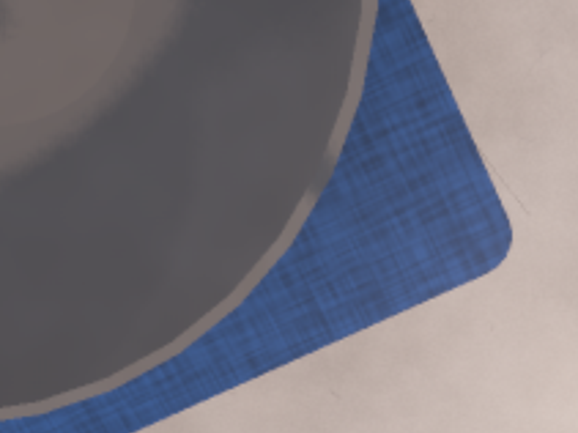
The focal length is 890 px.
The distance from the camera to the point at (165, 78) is 0.229 metres.
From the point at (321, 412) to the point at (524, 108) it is 0.104 metres.
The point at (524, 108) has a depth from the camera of 0.234 metres.
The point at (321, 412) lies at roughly 0.259 metres from the camera.
